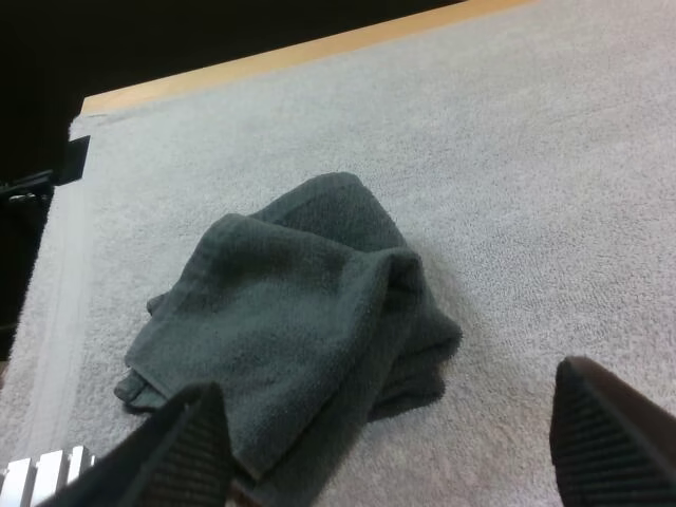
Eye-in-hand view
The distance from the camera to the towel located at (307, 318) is 0.326 m.
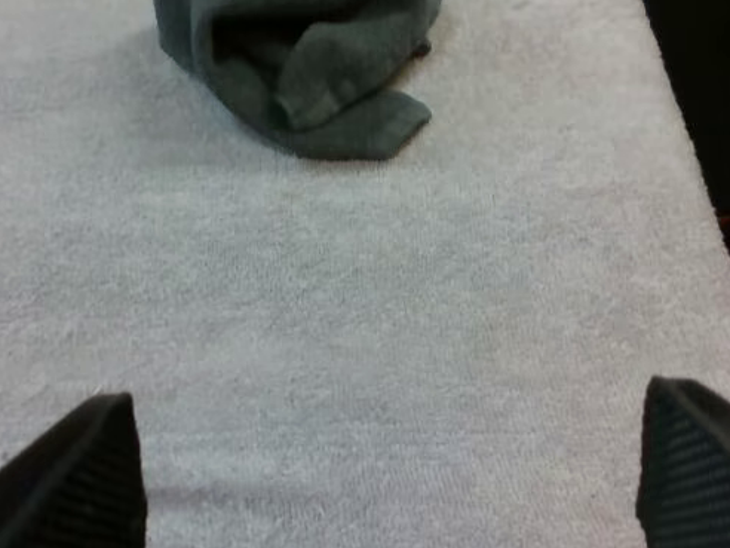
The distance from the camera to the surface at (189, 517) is 0.353 m.
